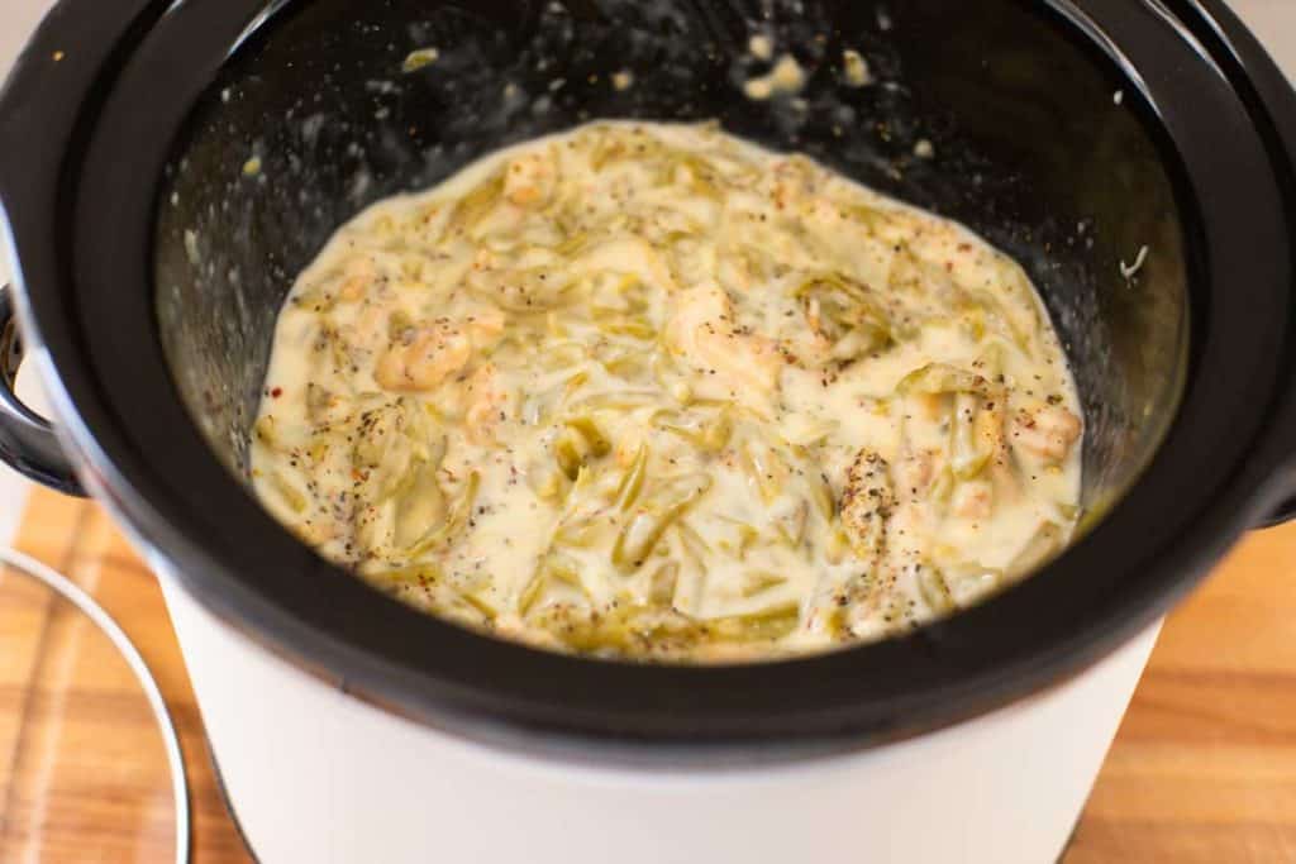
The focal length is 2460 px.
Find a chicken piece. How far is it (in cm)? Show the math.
Pixel: (723, 348)
Endpoints: (680, 299), (768, 397)
Size in the image = √((768 − 680)² + (397 − 299)²) = 132 px
Real size ≈ 3.5 cm
Distance from the camera = focal length × real size / size in the image = 2460 × 3.5 / 132 = 65.2 cm
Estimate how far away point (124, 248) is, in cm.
51.1
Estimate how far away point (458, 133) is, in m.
0.69
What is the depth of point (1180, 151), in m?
0.55
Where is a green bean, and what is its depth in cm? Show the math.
Pixel: (656, 521)
Endpoints: (614, 563), (701, 476)
Size in the image = √((701 − 614)² + (563 − 476)²) = 123 px
Real size ≈ 3.0 cm
Distance from the camera = focal length × real size / size in the image = 2460 × 3.0 / 123 = 60.0 cm
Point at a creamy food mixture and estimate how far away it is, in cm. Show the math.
Pixel: (666, 401)
Endpoints: (271, 376), (1081, 428)
Size in the image = √((1081 − 271)² + (428 − 376)²) = 812 px
Real size ≈ 20.7 cm
Distance from the camera = focal length × real size / size in the image = 2460 × 20.7 / 812 = 62.7 cm
